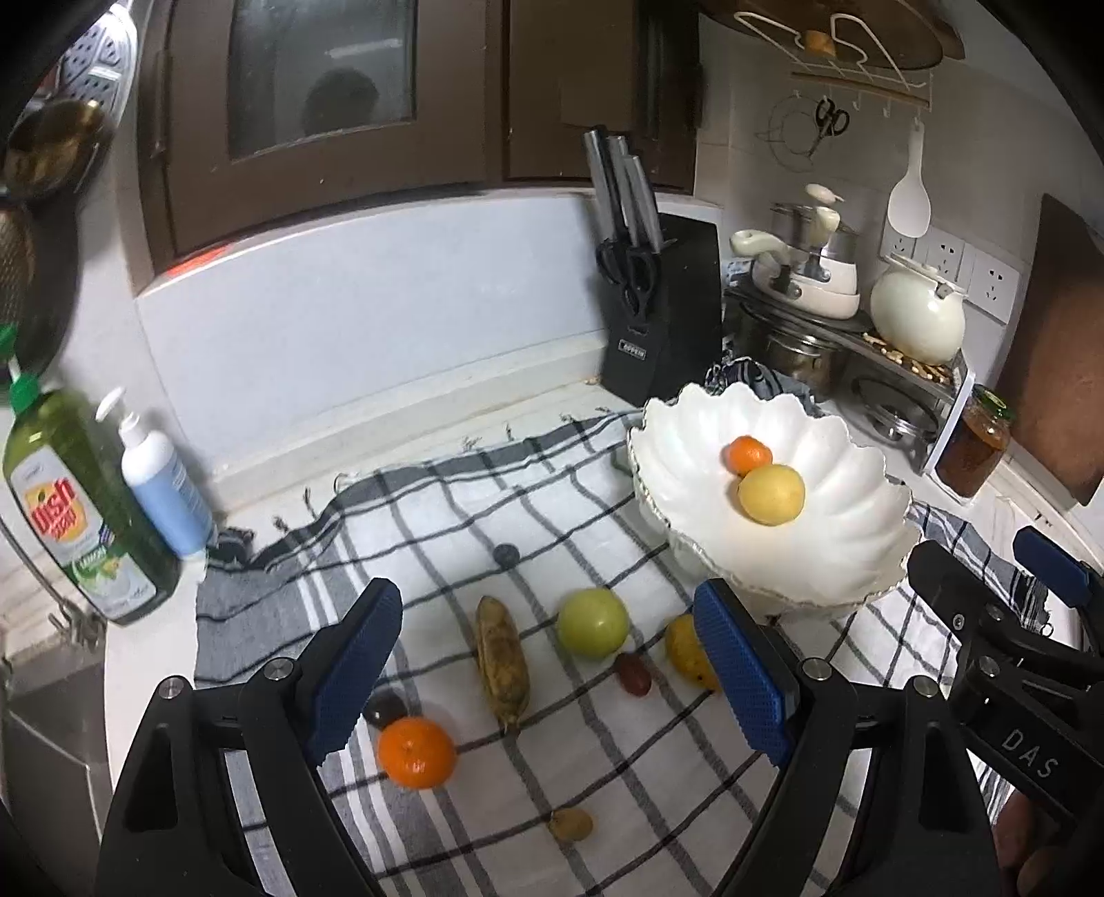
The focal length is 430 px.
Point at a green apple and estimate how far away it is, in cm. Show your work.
Pixel: (592, 623)
Opposite edges: (556, 624), (630, 624)
Apparent size = 630 - 556 = 74 px
Real size ≈ 4.8 cm
Depth = focal length · real size / apparent size = 430 · 4.8 / 74 = 27.9 cm
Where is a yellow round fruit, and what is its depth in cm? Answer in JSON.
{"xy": [771, 494], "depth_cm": 32.9}
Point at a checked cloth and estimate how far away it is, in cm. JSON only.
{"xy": [442, 525], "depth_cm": 36.4}
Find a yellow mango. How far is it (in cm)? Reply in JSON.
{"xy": [684, 651], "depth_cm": 24.7}
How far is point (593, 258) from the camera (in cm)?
48.4
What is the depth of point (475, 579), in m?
0.322
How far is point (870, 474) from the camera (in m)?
0.347
